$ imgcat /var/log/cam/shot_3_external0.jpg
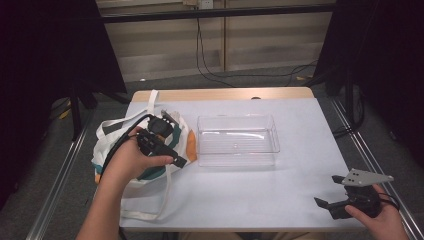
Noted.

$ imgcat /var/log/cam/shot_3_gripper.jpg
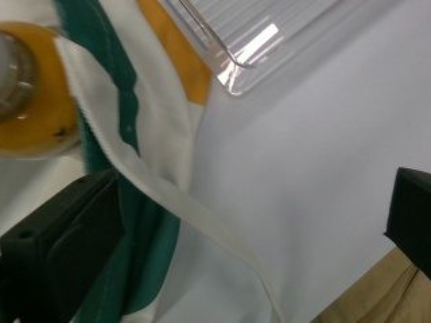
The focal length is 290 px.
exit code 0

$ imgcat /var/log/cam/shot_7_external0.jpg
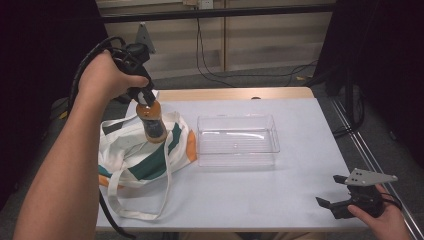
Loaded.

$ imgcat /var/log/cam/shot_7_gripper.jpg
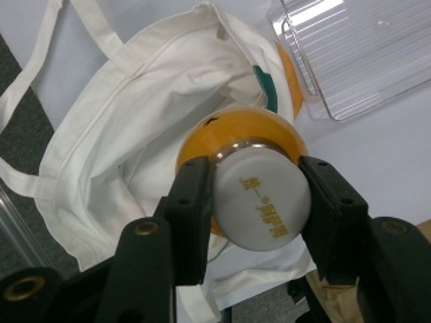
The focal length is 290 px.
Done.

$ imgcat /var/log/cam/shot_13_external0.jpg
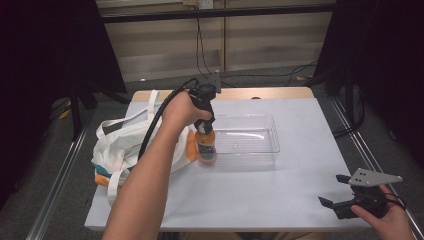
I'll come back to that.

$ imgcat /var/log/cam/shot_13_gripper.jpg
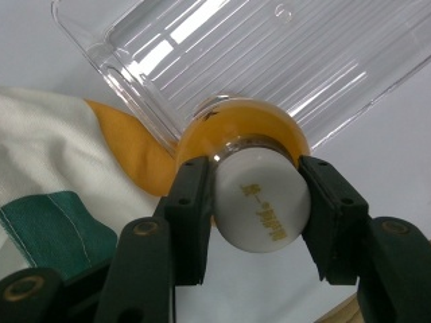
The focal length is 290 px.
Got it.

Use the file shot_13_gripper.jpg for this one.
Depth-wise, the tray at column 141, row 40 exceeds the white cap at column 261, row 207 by 14 cm.
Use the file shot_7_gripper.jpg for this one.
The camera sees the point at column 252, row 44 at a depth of 27 cm.
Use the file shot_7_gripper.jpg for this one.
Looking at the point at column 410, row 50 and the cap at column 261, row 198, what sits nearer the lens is the cap at column 261, row 198.
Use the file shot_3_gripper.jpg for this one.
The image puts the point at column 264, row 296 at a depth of 25 cm.
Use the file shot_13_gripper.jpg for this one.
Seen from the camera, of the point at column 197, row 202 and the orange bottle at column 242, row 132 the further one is the orange bottle at column 242, row 132.
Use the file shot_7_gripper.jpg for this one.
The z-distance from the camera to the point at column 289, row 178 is 9 cm.
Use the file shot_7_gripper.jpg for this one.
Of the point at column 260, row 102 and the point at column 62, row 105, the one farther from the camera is the point at column 62, row 105.
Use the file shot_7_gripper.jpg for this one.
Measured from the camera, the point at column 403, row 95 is 36 cm away.
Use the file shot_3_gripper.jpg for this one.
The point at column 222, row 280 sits 25 cm from the camera.
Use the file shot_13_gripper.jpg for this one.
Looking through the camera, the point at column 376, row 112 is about 25 cm away.
